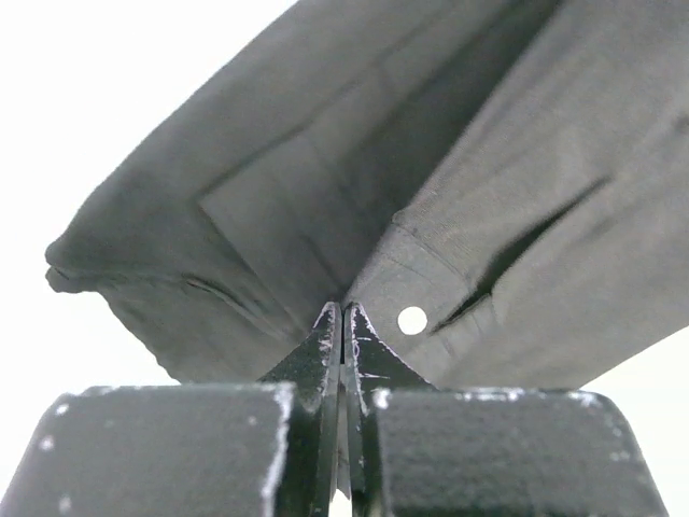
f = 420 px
- Give me the range from the camera to the surface at column 409, row 84. Reply in plain English.
- Close to 16.9 cm.
- Distance from camera: which is greater, the surface at column 461, row 86 or the surface at column 83, row 344? Reply in plain English.
- the surface at column 83, row 344
- Would you say the surface at column 150, row 55 sits under 23 cm away from the camera?
- Yes
- Please estimate how far the surface at column 660, row 488 lies from the surface at column 83, row 344. Reply in plain English.
- ~38.1 cm
- How far away does the surface at column 660, row 488 sit from the point where this was shot? Reply in plain English.
- 29.1 cm from the camera.
